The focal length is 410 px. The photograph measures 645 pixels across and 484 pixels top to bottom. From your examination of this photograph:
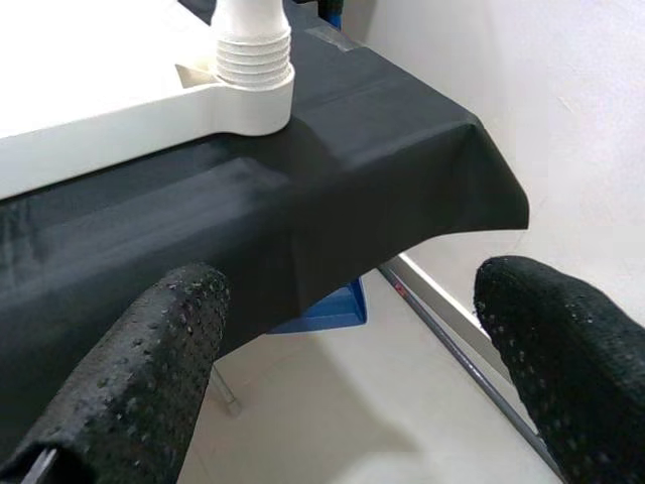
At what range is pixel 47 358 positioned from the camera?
0.204 m

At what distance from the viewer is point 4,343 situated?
0.194 m

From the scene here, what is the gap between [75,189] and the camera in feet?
0.844

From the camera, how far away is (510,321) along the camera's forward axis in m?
0.087

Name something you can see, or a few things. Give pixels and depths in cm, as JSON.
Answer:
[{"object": "corner socket", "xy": [246, 100], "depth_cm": 29.1}]

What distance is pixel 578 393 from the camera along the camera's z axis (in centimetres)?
6.7

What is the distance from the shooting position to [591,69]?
562 mm

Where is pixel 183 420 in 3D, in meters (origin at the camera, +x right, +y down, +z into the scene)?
(-0.025, 0.031, 0.071)

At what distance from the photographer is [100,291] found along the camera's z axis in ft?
0.701

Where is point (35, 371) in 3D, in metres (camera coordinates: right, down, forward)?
(-0.145, 0.063, 0.203)

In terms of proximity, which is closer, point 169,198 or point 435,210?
point 169,198

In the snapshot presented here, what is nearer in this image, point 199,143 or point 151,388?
point 151,388

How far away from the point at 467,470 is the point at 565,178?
580mm

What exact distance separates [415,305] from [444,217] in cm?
71.9

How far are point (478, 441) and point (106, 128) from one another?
0.883 meters

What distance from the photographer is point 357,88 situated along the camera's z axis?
374mm

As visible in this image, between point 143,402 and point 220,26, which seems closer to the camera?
point 143,402
